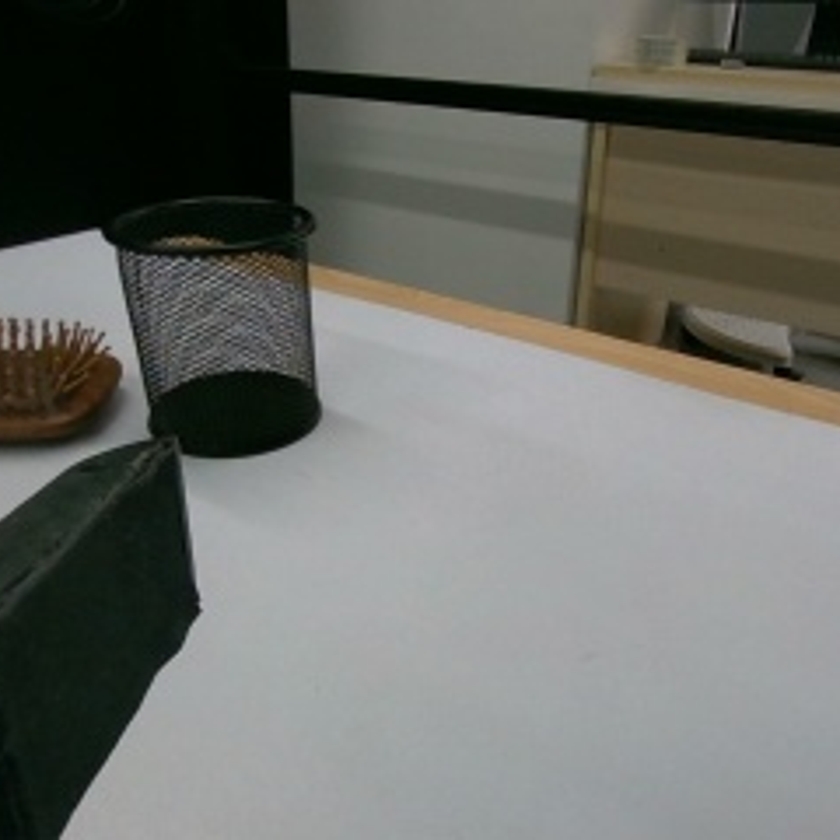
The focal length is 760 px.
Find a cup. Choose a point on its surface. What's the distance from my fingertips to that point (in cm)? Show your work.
Where the fingertips would meet: pixel (523, 463), depth ≈ 11.2 cm
Cup: pixel (215, 271), depth ≈ 30.9 cm
Ahead = object depth − fingertip depth = 30.9 − 11.2 = 19.7 cm
Right of the fingertips ≈ -11.0 cm
Down from the fingertips ≈ -6.6 cm
Total distance = √(ahead² + right² + down²) = √(19.7² + (-11.0)² + (-6.6)²) = 23.5 cm
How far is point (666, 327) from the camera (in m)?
2.094
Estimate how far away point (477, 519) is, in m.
0.308
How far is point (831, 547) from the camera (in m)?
0.297
